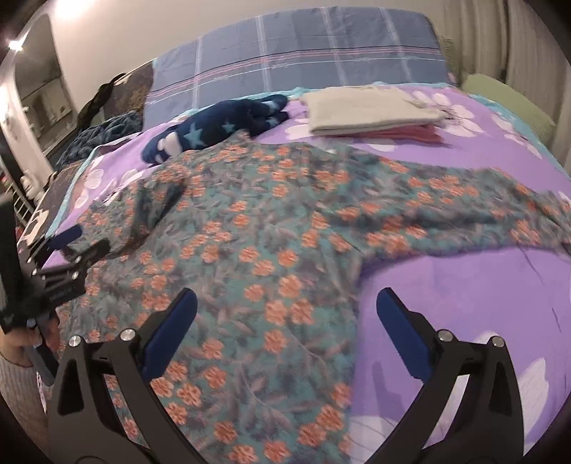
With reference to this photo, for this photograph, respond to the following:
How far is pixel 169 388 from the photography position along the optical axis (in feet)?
0.408

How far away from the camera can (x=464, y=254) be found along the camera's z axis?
14.7 cm

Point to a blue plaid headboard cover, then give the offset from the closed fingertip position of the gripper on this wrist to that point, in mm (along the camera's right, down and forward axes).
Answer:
[303,53], offset (72, -764, 582)

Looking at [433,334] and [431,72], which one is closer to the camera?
[433,334]

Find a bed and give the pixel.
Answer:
(500, 285)

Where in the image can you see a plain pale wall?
(178, 21)

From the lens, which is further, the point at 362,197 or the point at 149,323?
the point at 362,197

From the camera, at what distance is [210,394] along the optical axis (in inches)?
4.84

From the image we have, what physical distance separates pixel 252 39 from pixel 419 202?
100.5cm

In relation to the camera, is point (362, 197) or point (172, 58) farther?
point (172, 58)

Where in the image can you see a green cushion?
(506, 100)

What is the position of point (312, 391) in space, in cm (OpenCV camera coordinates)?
(1.7, 11.1, 11.7)

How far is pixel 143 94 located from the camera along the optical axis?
0.840m

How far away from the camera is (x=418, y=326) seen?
0.230ft

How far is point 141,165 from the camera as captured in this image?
522 mm

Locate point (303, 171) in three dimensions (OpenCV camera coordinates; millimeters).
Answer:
(20, -63, 248)

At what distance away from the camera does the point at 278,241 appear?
208 millimetres

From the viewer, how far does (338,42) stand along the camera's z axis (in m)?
0.689

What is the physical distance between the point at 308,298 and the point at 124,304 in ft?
0.651

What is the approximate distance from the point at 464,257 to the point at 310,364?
15.7 centimetres

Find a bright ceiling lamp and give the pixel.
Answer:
(14, 44)

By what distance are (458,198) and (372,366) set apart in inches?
7.31
